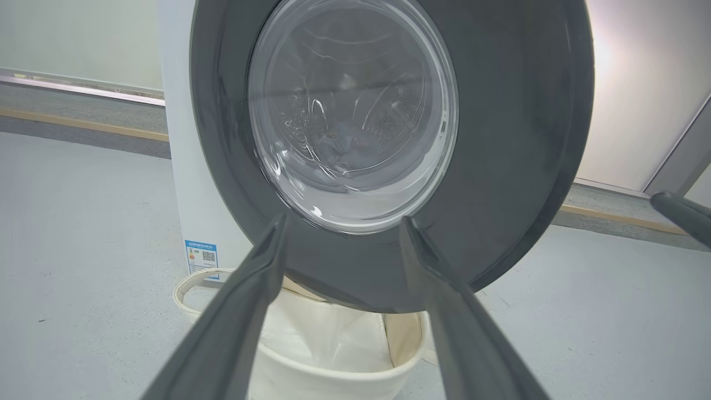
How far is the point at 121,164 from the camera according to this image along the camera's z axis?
3.685ft

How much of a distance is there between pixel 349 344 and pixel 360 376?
8.22 inches

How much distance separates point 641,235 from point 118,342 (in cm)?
227.1

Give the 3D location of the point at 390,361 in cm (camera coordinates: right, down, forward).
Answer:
(6.9, 31.0, 50.4)

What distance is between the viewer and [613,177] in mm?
1710

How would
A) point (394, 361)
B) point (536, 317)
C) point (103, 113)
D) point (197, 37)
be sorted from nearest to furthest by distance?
point (197, 37)
point (394, 361)
point (536, 317)
point (103, 113)

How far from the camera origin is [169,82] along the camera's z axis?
1.359ft

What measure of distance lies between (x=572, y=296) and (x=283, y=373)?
3.164 ft

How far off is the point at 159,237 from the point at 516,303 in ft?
3.516

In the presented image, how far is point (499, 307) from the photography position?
2.556ft

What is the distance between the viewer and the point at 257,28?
37.8cm

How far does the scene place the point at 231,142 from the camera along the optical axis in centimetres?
43.7

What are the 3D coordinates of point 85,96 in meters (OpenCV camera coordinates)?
(-1.232, -0.454, 1.207)

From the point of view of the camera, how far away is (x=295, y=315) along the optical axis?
21.37 inches

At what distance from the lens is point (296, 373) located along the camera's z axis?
1.115 feet

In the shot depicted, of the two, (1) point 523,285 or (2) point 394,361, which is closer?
(2) point 394,361

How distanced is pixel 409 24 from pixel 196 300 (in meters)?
0.689

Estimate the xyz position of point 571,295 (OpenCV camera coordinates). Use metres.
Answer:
(0.715, 0.331, 0.870)

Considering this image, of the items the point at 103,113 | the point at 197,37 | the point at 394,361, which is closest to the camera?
the point at 197,37

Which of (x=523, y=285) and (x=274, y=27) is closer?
(x=274, y=27)

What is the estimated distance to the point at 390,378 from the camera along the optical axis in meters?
0.349

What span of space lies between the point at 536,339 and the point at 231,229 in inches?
31.79

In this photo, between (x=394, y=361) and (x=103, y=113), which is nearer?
(x=394, y=361)
